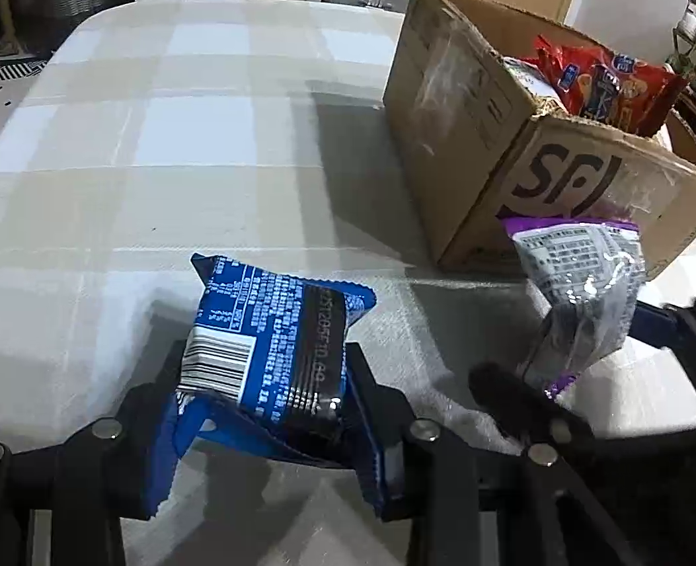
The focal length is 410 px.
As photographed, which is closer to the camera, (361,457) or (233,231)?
(361,457)

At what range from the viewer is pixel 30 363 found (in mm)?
134

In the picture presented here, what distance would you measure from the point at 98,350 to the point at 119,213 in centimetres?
8.2

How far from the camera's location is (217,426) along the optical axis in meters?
0.098

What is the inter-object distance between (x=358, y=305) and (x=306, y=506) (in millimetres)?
80

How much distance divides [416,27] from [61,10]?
1.572m

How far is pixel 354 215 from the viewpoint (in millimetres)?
231

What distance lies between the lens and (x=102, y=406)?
137 mm

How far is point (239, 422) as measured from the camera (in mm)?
95

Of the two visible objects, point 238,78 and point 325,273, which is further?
point 238,78

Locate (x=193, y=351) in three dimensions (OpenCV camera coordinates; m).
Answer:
(-0.038, 0.018, 0.096)

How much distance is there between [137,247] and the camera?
0.183m

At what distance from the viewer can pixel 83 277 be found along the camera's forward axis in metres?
0.165

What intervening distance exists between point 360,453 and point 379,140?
0.245 meters

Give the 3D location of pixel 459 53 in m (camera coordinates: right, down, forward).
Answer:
(0.065, -0.118, 0.185)

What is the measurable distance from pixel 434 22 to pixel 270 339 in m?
0.217

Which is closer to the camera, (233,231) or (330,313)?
(330,313)

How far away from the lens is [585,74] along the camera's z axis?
0.627 feet

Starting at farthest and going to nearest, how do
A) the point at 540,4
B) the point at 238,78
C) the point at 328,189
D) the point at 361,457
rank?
the point at 540,4
the point at 238,78
the point at 328,189
the point at 361,457

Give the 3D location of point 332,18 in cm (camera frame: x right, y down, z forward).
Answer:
(-0.5, -32.9, 43.1)

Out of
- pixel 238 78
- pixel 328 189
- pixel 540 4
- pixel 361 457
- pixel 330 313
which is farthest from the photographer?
pixel 540 4

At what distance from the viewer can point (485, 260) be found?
0.219 meters

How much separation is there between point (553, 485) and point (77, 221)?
0.231 metres
